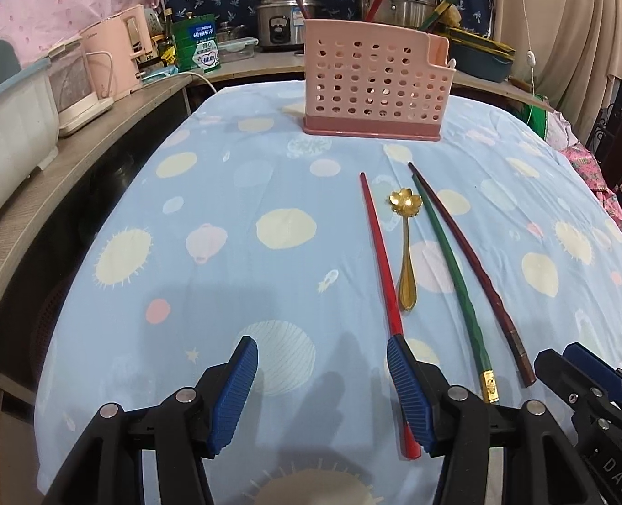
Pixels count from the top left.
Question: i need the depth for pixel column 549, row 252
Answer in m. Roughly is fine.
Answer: approx. 0.20 meters

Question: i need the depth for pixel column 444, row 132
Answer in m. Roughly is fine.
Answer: approx. 0.34 meters

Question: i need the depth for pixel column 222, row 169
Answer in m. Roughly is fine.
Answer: approx. 0.28 meters

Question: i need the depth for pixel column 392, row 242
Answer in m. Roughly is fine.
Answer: approx. 0.21 meters

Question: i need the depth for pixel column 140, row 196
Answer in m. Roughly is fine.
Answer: approx. 0.26 meters

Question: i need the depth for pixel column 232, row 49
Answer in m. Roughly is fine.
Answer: approx. 0.69 meters

